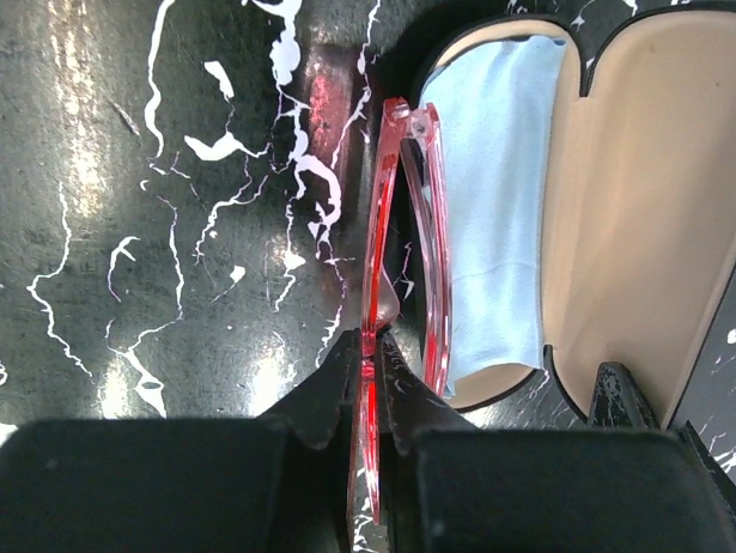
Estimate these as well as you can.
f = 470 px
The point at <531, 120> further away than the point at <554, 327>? No.
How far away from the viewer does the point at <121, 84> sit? Approximately 130 mm.
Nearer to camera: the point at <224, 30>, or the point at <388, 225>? The point at <224, 30>.
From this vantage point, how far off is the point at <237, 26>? Approximately 129 mm.
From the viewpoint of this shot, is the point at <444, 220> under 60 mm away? No.
